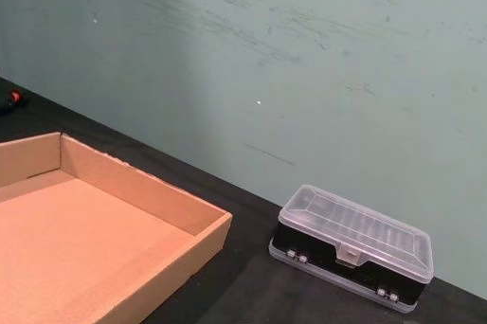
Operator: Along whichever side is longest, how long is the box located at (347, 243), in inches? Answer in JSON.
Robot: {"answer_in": 5.9}
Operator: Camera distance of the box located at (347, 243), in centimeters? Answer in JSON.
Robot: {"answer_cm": 34.7}
